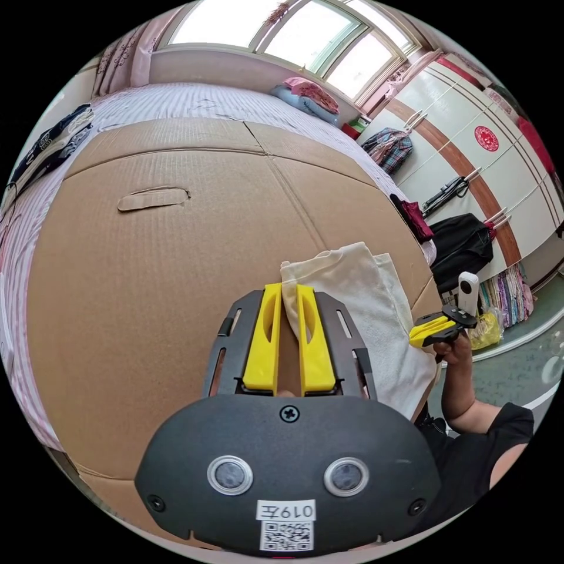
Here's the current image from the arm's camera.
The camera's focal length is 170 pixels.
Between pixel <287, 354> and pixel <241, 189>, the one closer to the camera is pixel <287, 354>.
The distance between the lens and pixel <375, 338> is 254 mm.
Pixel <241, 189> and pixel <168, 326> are 259 mm apart.
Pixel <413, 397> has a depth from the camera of 260 mm.
